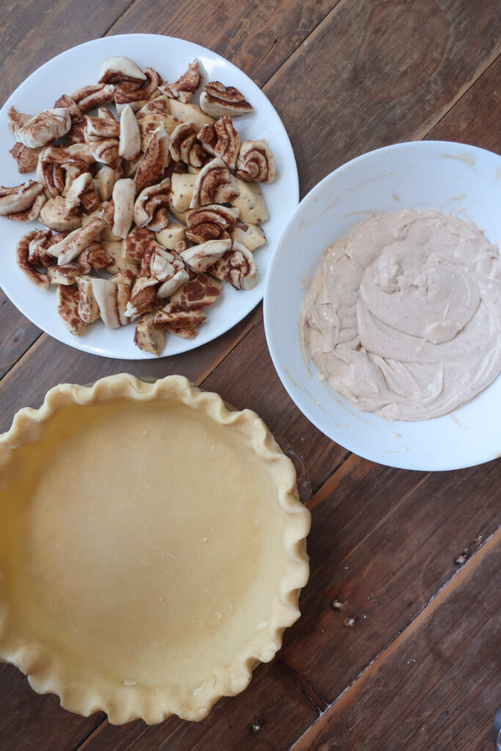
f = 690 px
Looking at this picture, how long is the chopped cinnamon roll piece near <153, 160>?
Answer:
2.0 inches
Depth estimate for the chopped cinnamon roll piece near <153, 160>, please.
Answer:
19.9 inches
